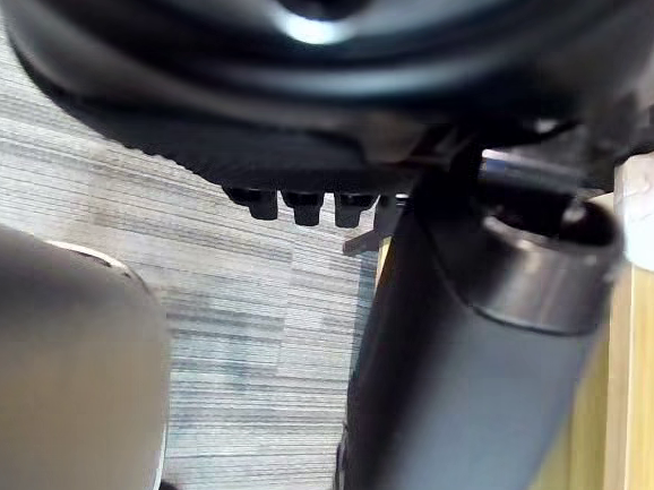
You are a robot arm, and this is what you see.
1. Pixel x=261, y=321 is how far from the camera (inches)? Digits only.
21.4
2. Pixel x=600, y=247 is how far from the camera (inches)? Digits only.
1.6
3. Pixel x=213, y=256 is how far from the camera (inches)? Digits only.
20.7
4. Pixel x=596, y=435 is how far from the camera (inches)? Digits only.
8.5
